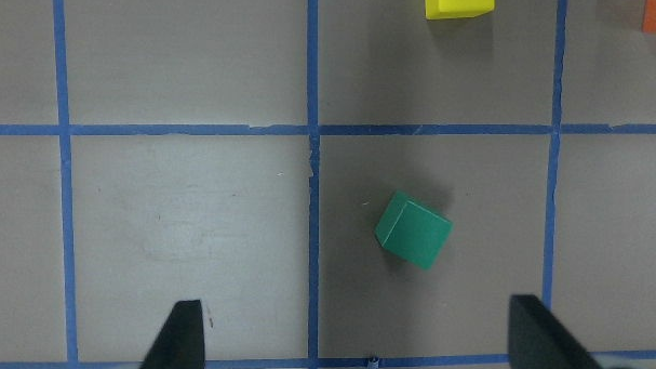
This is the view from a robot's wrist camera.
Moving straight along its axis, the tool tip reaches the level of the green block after 286 mm.
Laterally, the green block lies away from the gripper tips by 75 mm to the right.
